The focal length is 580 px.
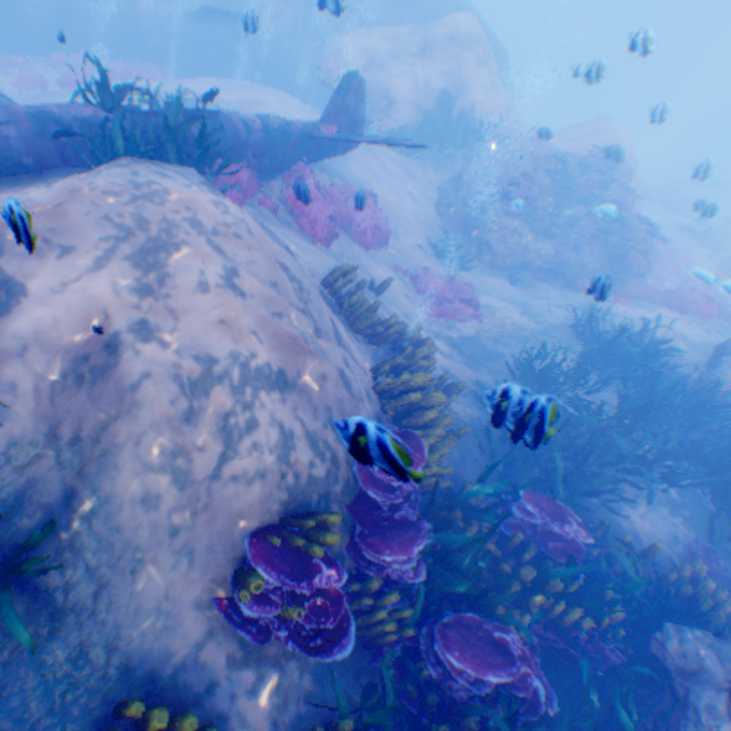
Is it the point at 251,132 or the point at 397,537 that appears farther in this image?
the point at 251,132

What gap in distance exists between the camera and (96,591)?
190 inches

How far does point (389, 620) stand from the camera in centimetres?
619

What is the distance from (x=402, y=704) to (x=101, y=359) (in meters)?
4.91

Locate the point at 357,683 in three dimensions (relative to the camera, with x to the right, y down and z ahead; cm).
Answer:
(-11, 347, 615)

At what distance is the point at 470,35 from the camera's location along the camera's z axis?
25.0 m

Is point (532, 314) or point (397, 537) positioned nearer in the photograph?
point (397, 537)

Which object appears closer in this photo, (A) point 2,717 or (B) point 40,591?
(A) point 2,717

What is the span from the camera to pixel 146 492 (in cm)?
509

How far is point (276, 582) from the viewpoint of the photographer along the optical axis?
16.6 feet

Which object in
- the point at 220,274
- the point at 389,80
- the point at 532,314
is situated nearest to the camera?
the point at 220,274

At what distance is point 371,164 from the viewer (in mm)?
18584

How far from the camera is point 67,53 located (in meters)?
23.6

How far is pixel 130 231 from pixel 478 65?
23589 millimetres

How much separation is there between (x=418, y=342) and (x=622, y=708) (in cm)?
634

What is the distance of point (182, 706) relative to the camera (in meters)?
4.87

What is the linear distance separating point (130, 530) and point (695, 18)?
102 metres

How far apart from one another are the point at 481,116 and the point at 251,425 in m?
22.2

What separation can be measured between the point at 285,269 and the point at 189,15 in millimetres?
23363

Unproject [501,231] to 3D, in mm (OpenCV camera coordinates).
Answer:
(4132, -4181, 19239)

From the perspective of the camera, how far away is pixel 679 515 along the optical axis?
1116cm

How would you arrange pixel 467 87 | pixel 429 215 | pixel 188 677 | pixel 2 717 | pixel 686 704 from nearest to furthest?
pixel 2 717 → pixel 188 677 → pixel 686 704 → pixel 429 215 → pixel 467 87

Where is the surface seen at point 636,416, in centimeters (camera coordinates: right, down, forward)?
(527, 107, 1227)
